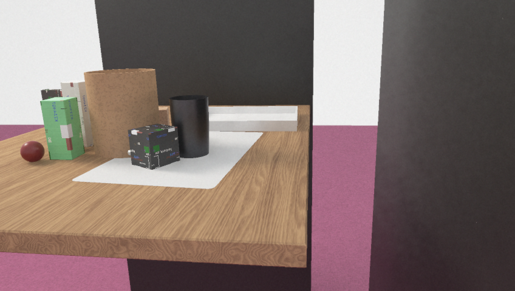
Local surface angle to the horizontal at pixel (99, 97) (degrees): 90°
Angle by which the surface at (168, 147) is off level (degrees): 90°
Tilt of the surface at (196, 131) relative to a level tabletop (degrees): 88°
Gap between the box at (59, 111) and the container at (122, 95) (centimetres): 1.9 centimeters
